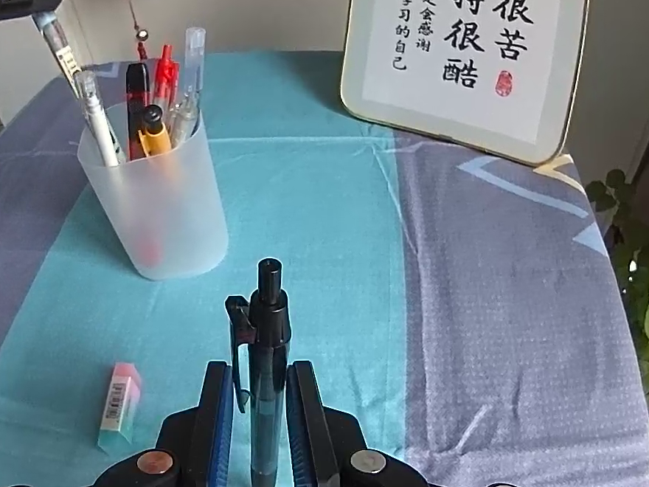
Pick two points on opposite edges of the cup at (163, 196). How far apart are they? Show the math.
Real size ≈ 6.6 cm
Edges: (103, 210), (216, 185)
Size in pixels = √((216 - 103)² + (210 - 185)²) = 116 px
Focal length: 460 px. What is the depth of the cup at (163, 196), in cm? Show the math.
Depth = focal length · real size / size in pixels = 460 · 6.6 / 116 = 26.2 cm
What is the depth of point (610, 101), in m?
0.582
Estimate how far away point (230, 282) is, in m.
0.280
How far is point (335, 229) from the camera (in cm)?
29.6
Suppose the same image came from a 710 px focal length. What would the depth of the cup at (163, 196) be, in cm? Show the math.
Depth = focal length · real size / size in pixels = 710 · 6.6 / 116 = 40.4 cm
